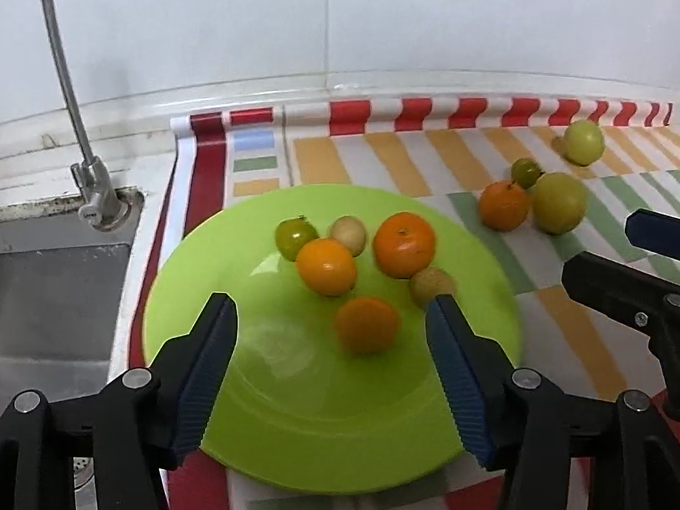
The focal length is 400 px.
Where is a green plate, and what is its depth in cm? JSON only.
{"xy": [304, 416], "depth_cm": 17.9}
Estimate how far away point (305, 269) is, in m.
0.233
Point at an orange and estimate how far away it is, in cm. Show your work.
Location: (327, 267)
Edges: (303, 279), (351, 255)
Apparent size = sqrt((351 - 303)**2 + (279 - 255)**2) = 54 px
True size ~ 3.2 cm
Depth = focal length * true size / apparent size = 400 * 3.2 / 54 = 23.7 cm
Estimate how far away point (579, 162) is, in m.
0.372
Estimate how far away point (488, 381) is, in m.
0.076
